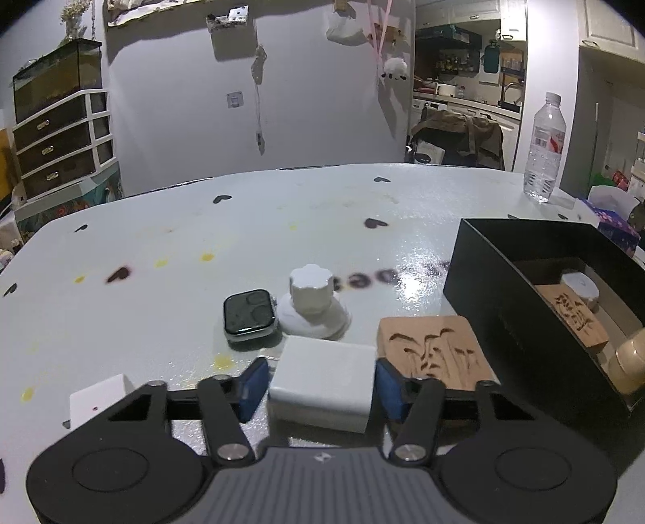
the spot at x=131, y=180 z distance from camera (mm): 902
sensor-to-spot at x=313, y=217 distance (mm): 348
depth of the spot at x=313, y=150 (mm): 1024
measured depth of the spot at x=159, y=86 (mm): 731
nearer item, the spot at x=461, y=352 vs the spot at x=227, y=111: spot at x=461, y=352
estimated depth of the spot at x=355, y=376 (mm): 145
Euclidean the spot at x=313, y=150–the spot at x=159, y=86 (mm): 623
